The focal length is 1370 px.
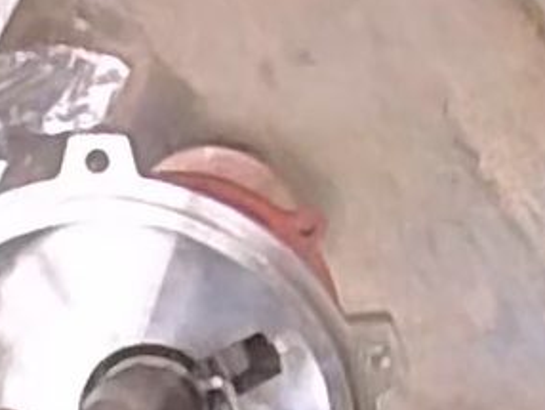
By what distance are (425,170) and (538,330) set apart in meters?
0.135

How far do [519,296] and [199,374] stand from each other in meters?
0.436

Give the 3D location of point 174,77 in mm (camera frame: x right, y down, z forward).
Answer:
(-68, -88, 944)

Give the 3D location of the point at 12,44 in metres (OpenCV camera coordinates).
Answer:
(-0.179, -0.110, 0.932)

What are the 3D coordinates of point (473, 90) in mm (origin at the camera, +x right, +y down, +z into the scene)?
(139, -79, 950)

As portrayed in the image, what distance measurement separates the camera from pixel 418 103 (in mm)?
951

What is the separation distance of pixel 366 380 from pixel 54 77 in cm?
50.0

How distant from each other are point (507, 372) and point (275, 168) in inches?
8.40

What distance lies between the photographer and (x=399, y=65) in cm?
94.8

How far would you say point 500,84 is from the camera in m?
0.948

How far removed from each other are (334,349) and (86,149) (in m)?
0.116

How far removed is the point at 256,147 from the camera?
37.32 inches

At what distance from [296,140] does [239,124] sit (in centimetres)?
4.1

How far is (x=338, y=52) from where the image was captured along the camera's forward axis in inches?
37.27

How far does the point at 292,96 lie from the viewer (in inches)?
37.27

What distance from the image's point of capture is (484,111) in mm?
951

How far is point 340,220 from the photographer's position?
954 millimetres

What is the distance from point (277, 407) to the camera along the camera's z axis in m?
0.562
